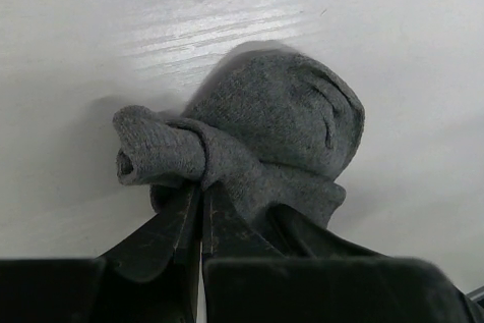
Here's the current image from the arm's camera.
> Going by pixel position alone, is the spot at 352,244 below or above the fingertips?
below
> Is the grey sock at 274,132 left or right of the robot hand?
right
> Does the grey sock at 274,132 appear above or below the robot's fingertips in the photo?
above
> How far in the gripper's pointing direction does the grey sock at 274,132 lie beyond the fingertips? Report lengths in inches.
0.7
